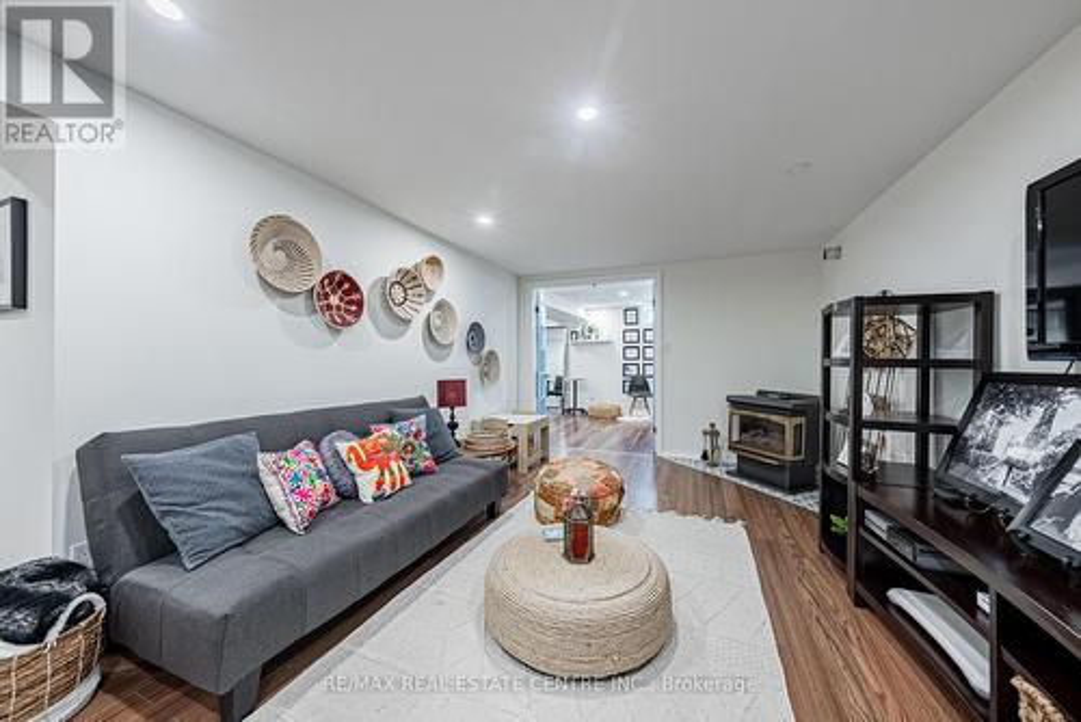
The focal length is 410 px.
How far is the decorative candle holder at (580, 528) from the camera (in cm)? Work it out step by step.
Edges: (578, 491), (577, 563)
True size: about 31.0 cm
Apparent size = sqrt((578 - 577)^2 + (563 - 491)^2) = 72 px
Depth = focal length * true size / apparent size = 410 * 31.0 / 72 = 176.5 cm
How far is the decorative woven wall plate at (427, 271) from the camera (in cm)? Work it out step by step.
Edges: (420, 259), (437, 292)
True size: about 34.9 cm
Apparent size = sqrt((437 - 420)^2 + (292 - 259)^2) = 37 px
Depth = focal length * true size / apparent size = 410 * 34.9 / 37 = 386.7 cm
